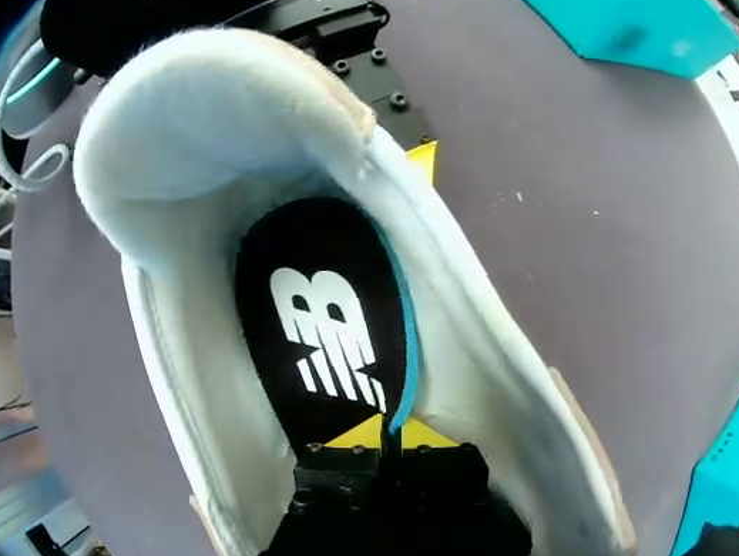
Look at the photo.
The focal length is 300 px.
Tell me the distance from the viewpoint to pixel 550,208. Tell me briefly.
The camera is 14.0 centimeters from pixel 550,208.
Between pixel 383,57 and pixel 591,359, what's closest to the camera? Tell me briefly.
Pixel 383,57 sits closer.
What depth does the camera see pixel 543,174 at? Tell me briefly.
14.2 centimeters or so.
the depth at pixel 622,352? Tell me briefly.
About 13.1 centimeters.
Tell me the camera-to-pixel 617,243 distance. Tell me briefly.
The depth is 13.7 centimeters.
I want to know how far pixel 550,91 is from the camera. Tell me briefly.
That's 14.7 centimeters.
